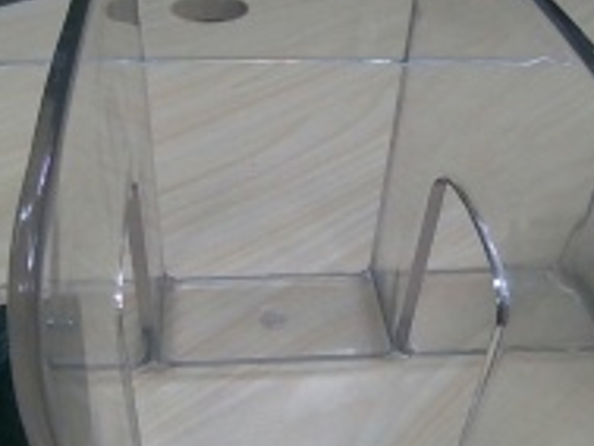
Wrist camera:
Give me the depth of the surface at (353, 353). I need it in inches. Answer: about 9.0 in
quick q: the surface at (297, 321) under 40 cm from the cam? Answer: yes
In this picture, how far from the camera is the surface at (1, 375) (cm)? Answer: about 7.3 cm
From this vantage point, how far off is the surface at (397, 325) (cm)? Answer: about 23.5 cm
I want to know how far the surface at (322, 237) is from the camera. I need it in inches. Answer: about 10.8 in
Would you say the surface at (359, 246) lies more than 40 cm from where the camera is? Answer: no
